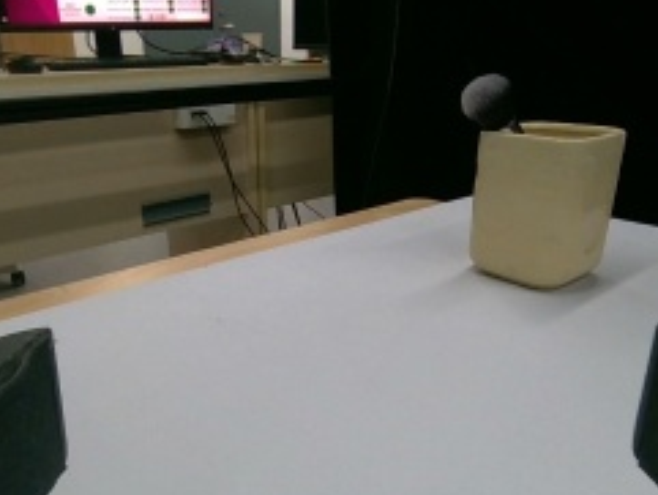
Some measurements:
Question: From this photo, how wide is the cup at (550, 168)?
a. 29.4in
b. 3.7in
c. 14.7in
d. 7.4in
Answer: b.

